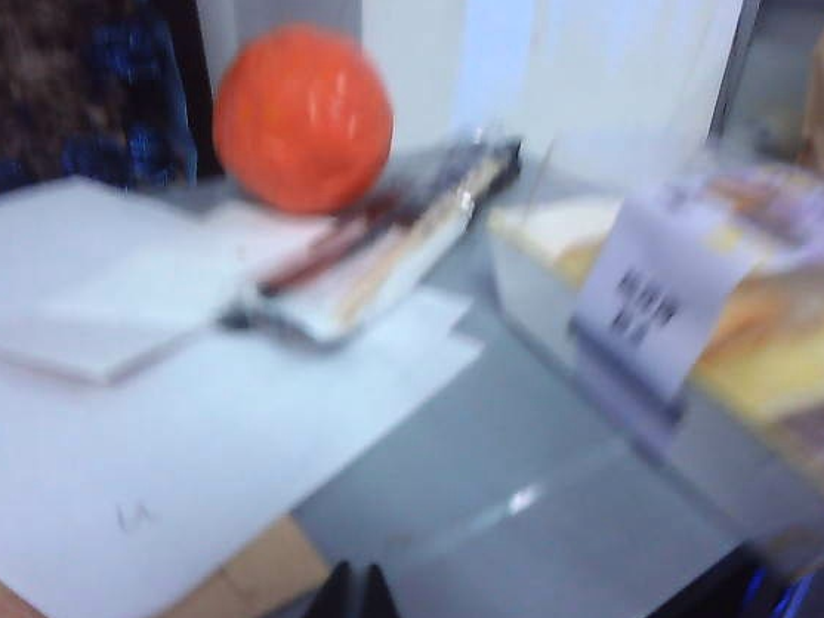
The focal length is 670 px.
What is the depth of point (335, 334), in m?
0.212
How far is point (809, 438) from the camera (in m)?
0.139
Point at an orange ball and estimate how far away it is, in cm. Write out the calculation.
Location: (301, 105)
Endpoints: (275, 206), (333, 33)
Size in pixels = √((333 - 275)² + (206 - 33)²) = 182 px
True size ≈ 7.7 cm
Depth = focal length × true size / size in pixels = 670 × 7.7 / 182 = 28.3 cm
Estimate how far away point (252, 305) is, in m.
0.218
